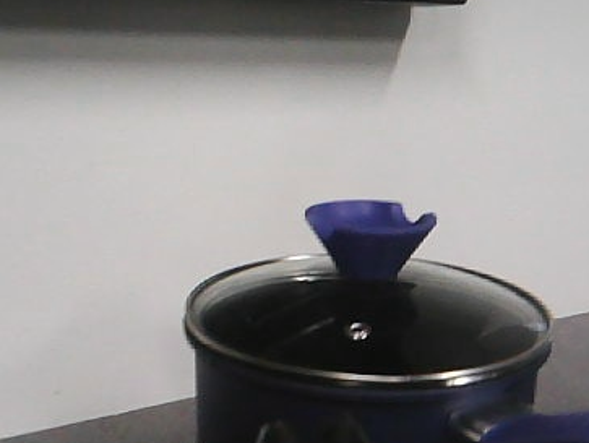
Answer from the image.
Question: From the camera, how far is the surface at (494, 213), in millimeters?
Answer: It's 751 millimeters away.

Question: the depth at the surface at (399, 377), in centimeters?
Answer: About 29.6 centimeters from the camera.

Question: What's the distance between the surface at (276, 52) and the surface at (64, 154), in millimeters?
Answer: approx 174 millimeters

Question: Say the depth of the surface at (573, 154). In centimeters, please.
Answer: Looks like 78.7 centimeters.

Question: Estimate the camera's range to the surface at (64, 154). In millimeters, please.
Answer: Roughly 541 millimeters from the viewpoint.

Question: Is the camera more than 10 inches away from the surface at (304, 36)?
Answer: yep

